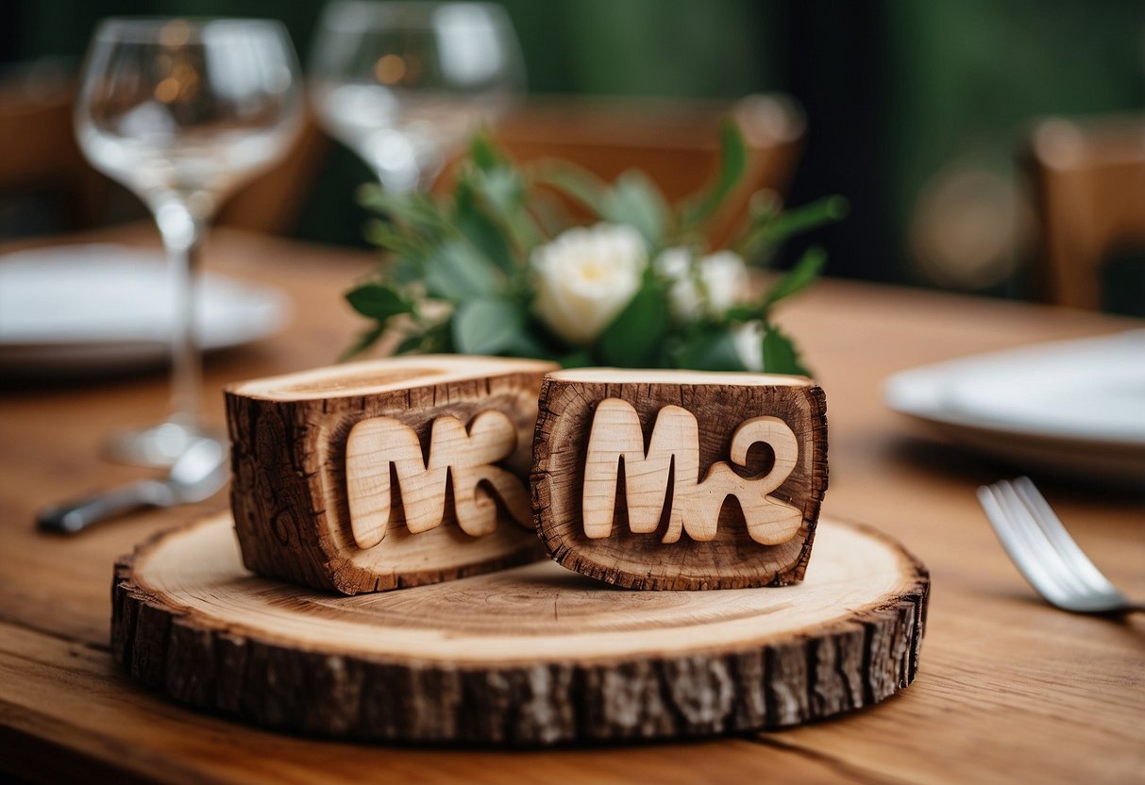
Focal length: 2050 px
What is the maximum extent of the wooden log block located at (517,644)?
around 246 millimeters
Please tell me how long the second wine glass located at (186,156) is.
around 197 millimeters
I need the width of the second wine glass located at (186,156).
around 84 millimeters
Which has more distance from the camera: the wooden log block located at (517,644) or the floral centerpiece?
the floral centerpiece
In the actual world, the wooden log block located at (517,644) is how far from the second wine glass located at (186,156)?
around 375 millimeters
